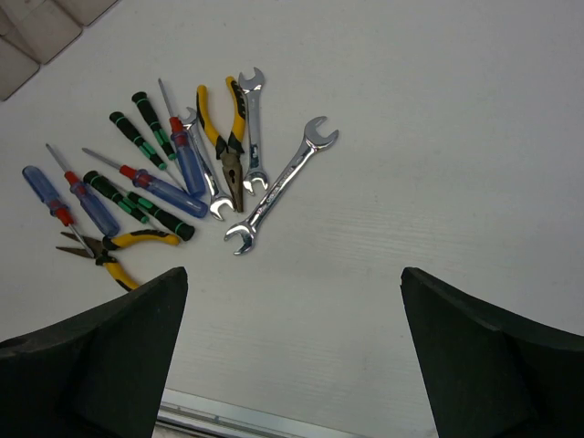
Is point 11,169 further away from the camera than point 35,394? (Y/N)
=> Y
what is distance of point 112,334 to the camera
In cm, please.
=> 9.0cm
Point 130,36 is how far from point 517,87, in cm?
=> 47.9cm
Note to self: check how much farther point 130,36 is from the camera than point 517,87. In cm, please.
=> 9.3cm
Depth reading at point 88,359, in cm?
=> 7.9cm
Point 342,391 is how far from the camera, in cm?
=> 35.6cm
